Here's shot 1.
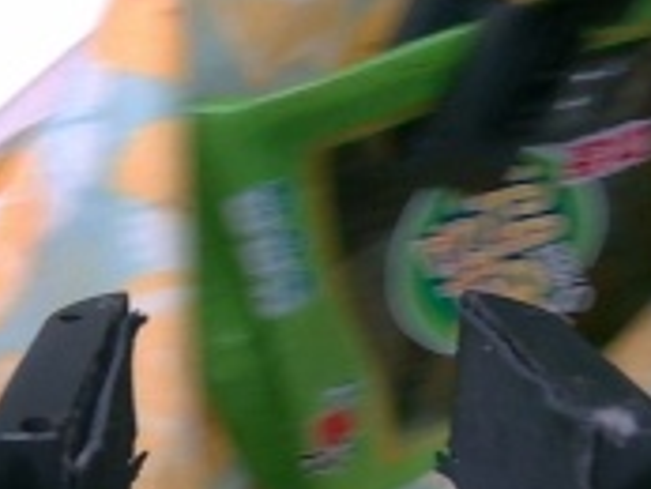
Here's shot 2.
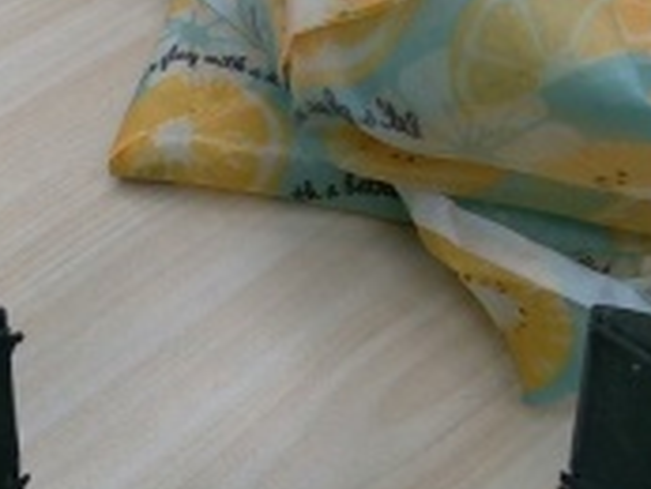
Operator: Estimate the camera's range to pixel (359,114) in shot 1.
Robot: ~16.1 cm
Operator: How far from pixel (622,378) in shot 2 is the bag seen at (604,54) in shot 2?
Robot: ~5.9 cm
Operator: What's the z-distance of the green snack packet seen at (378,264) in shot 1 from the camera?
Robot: ~17.5 cm
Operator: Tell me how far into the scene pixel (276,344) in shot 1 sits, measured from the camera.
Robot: ~17.1 cm
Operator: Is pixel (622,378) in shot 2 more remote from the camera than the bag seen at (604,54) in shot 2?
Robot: no
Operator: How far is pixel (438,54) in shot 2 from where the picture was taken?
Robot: ~13.8 cm
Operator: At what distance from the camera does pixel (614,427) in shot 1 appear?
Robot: ~7.3 cm
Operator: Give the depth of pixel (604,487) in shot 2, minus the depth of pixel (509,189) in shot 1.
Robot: -8.6 cm
